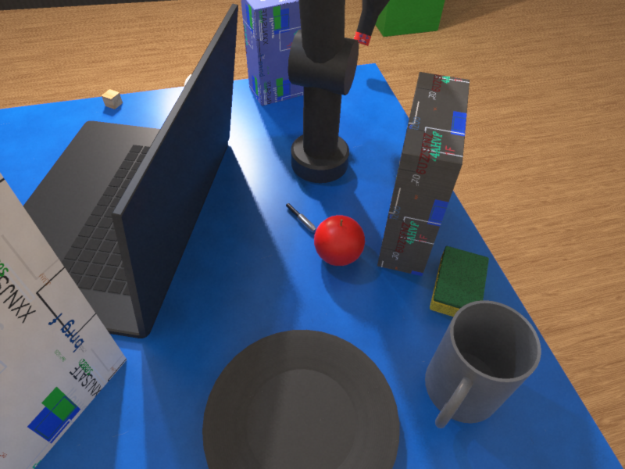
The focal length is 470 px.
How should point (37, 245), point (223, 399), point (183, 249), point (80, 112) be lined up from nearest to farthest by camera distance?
point (37, 245), point (223, 399), point (183, 249), point (80, 112)

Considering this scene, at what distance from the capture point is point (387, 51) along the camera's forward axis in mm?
2384

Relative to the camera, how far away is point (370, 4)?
0.83 metres

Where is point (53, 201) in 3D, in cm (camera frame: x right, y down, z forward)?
(-36.7, -4.7, 66.4)

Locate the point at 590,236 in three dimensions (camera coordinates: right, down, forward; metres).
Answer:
(0.973, 0.007, 1.641)

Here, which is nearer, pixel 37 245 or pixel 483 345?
pixel 37 245

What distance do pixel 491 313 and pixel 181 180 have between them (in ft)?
1.18

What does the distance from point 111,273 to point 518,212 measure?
1.51 meters

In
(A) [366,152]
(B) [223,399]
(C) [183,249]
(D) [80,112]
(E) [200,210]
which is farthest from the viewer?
(D) [80,112]

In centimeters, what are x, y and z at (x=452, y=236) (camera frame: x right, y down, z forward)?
(19.6, 0.3, 65.4)

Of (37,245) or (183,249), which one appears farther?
(183,249)

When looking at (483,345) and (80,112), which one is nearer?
(483,345)

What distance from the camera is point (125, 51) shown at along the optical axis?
91.83 inches

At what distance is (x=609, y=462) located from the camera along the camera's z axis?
0.47 meters

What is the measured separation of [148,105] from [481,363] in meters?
0.68

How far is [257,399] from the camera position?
0.50 metres

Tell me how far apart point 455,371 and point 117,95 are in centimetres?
70.7

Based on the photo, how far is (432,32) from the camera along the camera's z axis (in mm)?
2518

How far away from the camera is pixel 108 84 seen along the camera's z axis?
2157 mm

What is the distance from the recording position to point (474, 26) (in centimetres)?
257.1

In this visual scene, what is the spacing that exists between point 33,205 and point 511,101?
2049mm

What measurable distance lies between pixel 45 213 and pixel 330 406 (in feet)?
1.54

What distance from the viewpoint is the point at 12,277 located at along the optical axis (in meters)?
0.35
